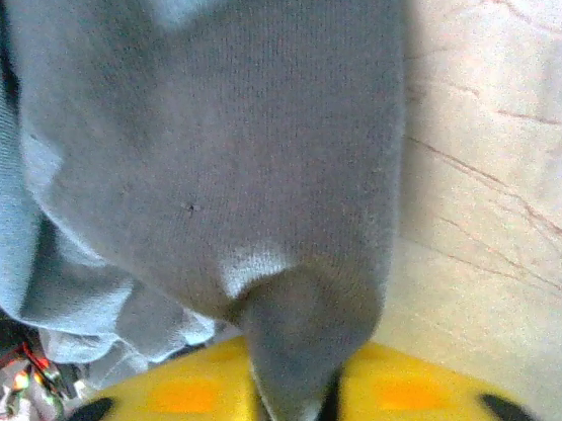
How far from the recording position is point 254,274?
77 millimetres

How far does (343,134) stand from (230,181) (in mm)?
23

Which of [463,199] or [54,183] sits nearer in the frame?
[463,199]

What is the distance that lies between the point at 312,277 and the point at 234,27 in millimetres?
47

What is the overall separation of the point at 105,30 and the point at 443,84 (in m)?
0.063

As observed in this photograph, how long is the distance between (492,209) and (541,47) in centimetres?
2.5

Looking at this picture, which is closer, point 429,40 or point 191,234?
point 429,40

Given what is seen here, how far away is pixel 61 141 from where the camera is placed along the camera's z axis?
0.287 feet

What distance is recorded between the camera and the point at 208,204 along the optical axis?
7.8cm

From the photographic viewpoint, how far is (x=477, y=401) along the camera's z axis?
0.202 feet

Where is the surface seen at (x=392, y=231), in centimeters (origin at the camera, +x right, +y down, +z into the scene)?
(2.1, 0.4, 7.3)

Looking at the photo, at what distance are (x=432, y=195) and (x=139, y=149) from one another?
2.29 inches

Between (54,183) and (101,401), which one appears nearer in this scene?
(101,401)

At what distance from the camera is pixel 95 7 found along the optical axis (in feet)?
0.247

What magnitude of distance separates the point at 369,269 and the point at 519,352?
3.0cm

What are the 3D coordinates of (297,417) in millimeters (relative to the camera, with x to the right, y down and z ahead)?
(3, 41, 78)

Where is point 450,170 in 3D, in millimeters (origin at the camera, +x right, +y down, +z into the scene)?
(28, -7, 65)

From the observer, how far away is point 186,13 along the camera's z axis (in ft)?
0.237

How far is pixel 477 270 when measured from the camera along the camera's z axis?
69 mm

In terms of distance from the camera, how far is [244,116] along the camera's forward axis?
72 millimetres

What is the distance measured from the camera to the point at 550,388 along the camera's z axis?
6.8 cm
